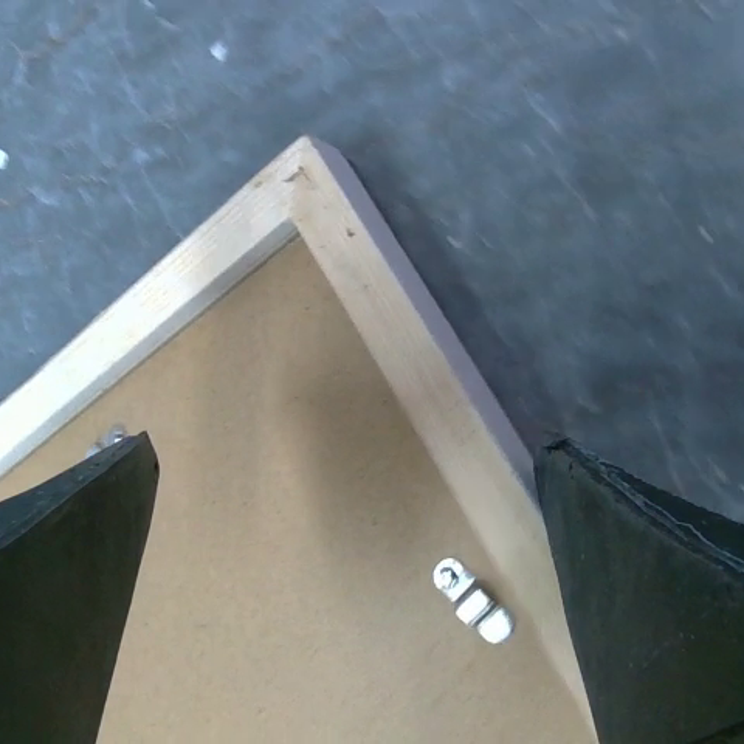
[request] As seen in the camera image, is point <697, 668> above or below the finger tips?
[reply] Below
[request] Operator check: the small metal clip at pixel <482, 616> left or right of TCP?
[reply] Right
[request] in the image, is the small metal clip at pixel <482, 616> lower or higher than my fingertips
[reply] Lower
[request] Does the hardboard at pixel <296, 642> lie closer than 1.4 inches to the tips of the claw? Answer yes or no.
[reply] No
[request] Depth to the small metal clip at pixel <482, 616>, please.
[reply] About 6.7 inches
